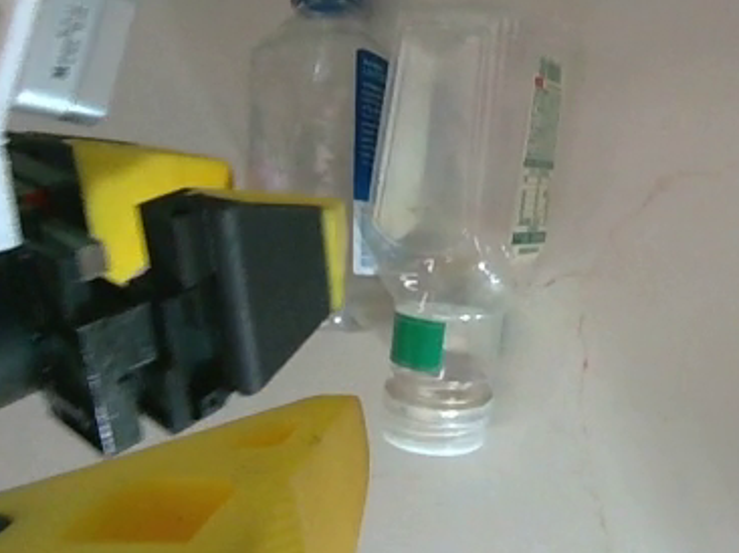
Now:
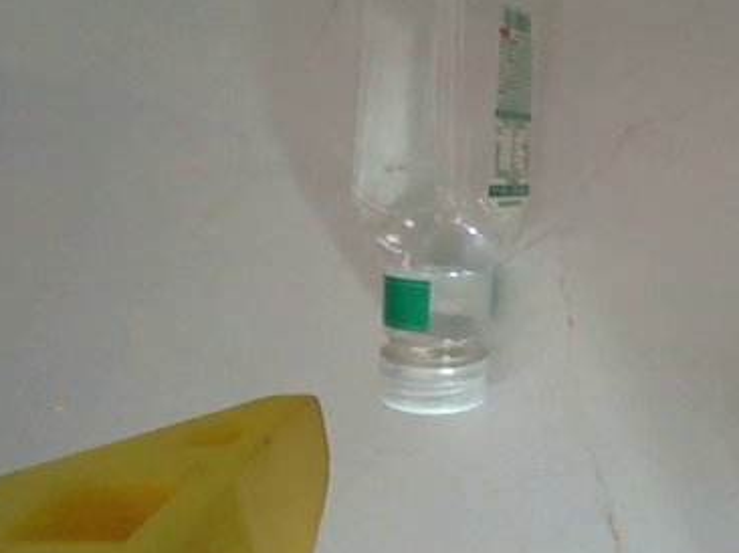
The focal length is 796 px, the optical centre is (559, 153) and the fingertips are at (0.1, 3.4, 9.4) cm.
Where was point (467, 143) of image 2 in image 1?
[495, 190]
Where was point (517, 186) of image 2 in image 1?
[537, 233]
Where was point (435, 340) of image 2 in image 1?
[441, 381]
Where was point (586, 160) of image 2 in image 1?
[606, 212]
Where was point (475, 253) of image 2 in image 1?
[490, 296]
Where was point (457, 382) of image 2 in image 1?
[461, 424]
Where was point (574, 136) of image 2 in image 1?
[595, 187]
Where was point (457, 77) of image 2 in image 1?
[492, 124]
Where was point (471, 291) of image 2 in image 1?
[481, 331]
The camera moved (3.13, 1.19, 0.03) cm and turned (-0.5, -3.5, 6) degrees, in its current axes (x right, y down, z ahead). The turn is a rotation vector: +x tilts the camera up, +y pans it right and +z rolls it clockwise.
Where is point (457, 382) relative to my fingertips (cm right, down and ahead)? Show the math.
Match in image 1: (461, 424)
Lens distortion: small
With the camera's turn undone = (461, 424) rotated by (0.5, 3.5, -6) degrees = (538, 421)
Shift in x = 538 - 457 = 81 px
Pixels from centre = 538 - 559 = -21 px
Depth = (focal length * move right - pixels from centre * move ahead) / shift = (796 * 3.13 - (-21) * 0.03) / 81 = (2491.48 - (-0.63)) / 81 = 2492.11 / 81 = 30.8 cm
Right of the camera = (x - centre x) * depth / focal length = (457 - 559) * 30.8 / 796 = -3.9 cm
Down from the camera = (y - centre y) * depth / focal length = (382 - 153) * 30.8 / 796 = 8.9 cm
Offset = (right, down, depth) - fingertips = (-3.9, 8.9, 30.8) - (0.1, 3.4, 9.4) = (-4.0, 5.5, 21.4) cm
Would the fingertips close on that exact spot? no
